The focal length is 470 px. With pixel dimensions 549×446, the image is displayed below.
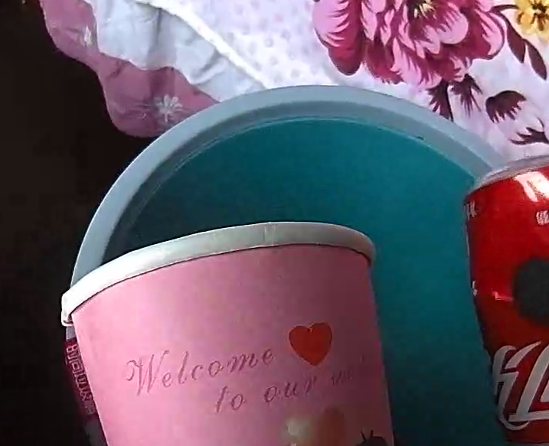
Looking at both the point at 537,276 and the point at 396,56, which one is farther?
the point at 396,56

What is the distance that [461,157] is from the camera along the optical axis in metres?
0.237

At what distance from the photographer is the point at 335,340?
3.23 inches

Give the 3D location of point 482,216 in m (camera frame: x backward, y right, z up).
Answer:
(-0.150, 0.070, 0.005)

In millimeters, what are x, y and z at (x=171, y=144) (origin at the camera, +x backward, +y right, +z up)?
(-203, -45, 36)

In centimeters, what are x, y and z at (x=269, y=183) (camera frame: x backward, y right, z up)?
(-26.2, -0.2, 2.2)

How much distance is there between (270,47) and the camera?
0.992ft

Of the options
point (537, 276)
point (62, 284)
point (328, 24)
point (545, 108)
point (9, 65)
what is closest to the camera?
point (537, 276)

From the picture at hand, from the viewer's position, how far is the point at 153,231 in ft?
0.669

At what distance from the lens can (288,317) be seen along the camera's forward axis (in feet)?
0.256

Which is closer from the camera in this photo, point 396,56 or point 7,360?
point 396,56

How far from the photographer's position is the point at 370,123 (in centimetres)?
24.1

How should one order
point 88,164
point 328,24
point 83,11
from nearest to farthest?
point 328,24, point 83,11, point 88,164

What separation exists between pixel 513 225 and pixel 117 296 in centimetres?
12.3

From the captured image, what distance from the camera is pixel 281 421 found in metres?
0.072

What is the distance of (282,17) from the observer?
285 millimetres

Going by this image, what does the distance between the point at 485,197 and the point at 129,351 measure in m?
0.125

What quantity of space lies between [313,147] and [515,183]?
0.419ft

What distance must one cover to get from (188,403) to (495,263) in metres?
0.114

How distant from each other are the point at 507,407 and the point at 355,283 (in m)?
0.088

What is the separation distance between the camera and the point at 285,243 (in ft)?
0.267

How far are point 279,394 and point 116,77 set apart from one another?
0.467 m

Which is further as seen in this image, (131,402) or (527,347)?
(527,347)
